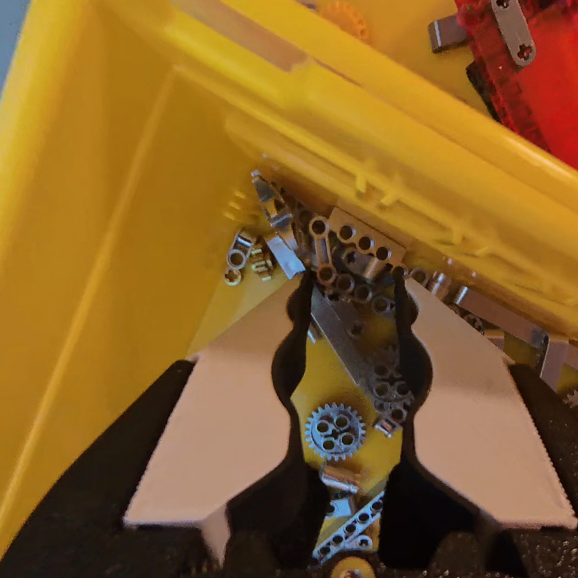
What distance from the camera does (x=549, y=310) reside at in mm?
106

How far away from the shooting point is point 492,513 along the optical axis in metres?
0.056

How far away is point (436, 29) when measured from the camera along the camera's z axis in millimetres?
135

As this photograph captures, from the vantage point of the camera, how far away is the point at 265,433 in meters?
0.077

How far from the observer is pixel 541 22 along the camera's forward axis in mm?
129

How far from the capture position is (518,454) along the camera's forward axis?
0.064 meters

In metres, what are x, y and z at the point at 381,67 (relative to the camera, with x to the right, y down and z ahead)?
(0.014, -0.031, 0.059)

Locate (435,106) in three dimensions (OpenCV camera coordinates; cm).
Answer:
(2.2, -2.6, 5.8)

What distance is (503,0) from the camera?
4.96 inches

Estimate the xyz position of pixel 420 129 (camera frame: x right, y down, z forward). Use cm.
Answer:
(2.0, -2.2, 5.7)

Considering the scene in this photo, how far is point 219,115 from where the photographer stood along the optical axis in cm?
10.8

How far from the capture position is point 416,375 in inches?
3.98
